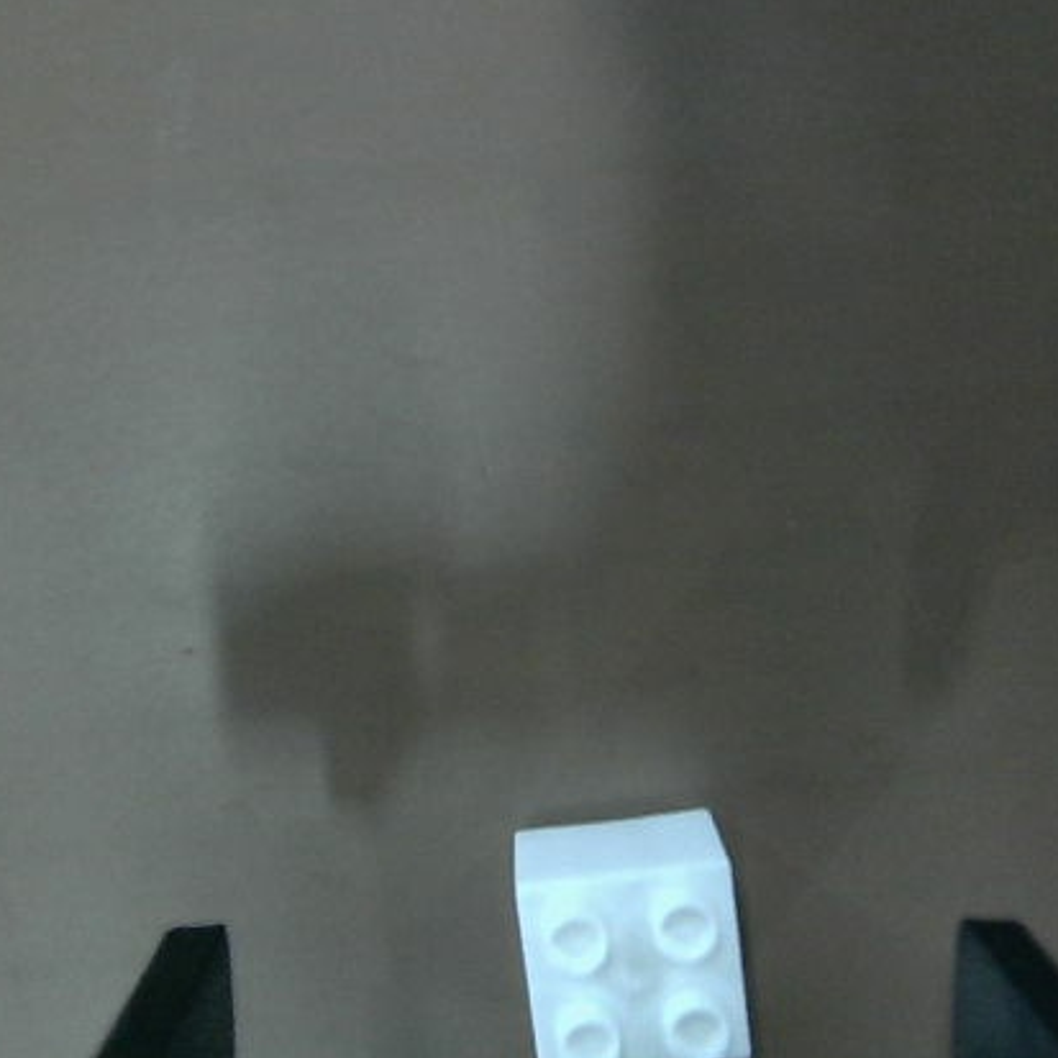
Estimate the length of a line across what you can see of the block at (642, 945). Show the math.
Real span ≈ 3.1 cm
Edges: (523, 960), (739, 934)
Span in the image = sqrt((739 - 523)^2 + (960 - 934)^2) = 218 px
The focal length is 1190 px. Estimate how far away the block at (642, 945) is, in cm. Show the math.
Distance from the camera = focal length * real span / span in the image = 1190 * 3.1 / 218 = 16.9 cm
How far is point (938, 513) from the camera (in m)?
0.182
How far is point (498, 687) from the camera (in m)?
0.188
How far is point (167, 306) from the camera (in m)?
0.179
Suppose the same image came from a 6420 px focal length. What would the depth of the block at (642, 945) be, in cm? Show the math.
Distance from the camera = focal length * real span / span in the image = 6420 * 3.1 / 218 = 91.3 cm
